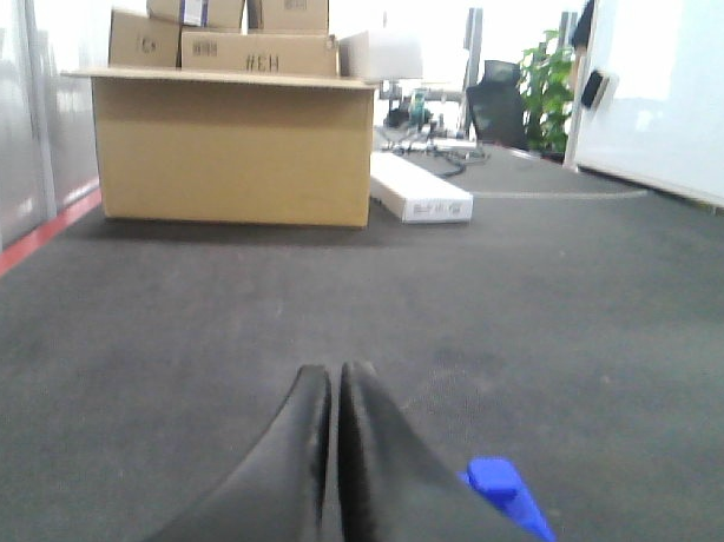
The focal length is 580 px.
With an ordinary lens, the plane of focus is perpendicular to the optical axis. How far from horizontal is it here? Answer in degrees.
71°
